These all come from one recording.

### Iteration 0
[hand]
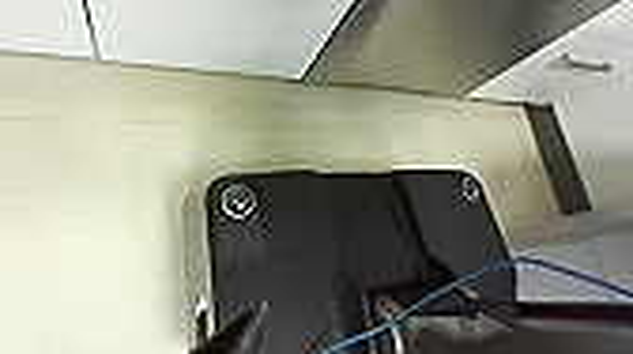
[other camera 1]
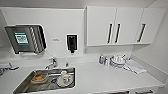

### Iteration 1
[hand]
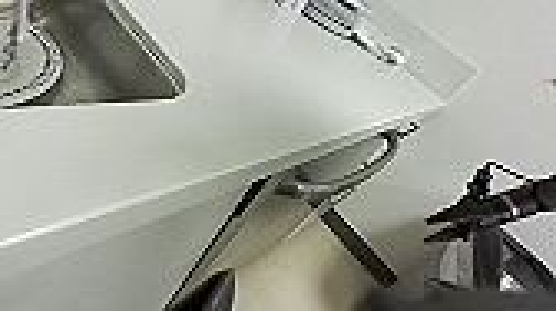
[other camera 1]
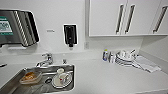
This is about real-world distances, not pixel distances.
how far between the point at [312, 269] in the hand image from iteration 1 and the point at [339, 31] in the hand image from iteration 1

1068 mm.

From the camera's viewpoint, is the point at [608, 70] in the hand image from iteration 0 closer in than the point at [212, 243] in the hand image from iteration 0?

No.

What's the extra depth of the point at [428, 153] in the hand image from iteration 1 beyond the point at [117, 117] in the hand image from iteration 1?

1070 mm.

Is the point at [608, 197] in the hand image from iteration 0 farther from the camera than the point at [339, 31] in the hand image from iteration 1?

Yes.

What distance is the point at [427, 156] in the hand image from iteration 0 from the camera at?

1175 mm.

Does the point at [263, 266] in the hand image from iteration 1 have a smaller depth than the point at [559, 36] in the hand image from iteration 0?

No.

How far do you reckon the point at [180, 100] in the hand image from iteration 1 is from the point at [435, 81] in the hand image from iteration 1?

1223 mm.

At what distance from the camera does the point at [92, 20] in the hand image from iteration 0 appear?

651 mm.

